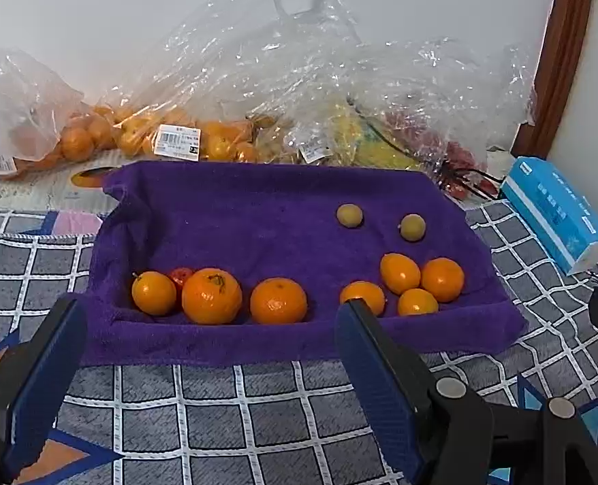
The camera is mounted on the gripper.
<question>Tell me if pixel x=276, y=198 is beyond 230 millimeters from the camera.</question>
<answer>yes</answer>
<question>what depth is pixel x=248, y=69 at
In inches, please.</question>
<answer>18 inches</answer>
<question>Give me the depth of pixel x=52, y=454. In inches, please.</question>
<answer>8 inches</answer>
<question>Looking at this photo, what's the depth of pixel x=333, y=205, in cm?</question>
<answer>45 centimeters</answer>
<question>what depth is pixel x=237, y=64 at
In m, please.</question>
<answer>0.46 meters</answer>
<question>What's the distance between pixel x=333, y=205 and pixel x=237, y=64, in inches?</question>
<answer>8 inches</answer>
